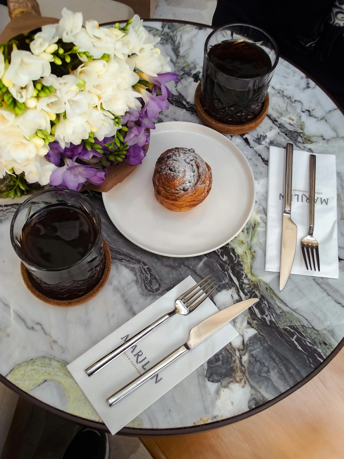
- Any idea how far the white ceramic plate at column 193, row 221 is from the dark drink in glass at column 60, row 243, in millimeters?
- roughly 179 millimetres
- Is the fork at column 179, row 308 less than 900 millimetres from the camera? True or false?
- true
- Estimate depth: the dark drink in glass at column 60, row 243. In millimeters, please.
- roughly 495 millimetres
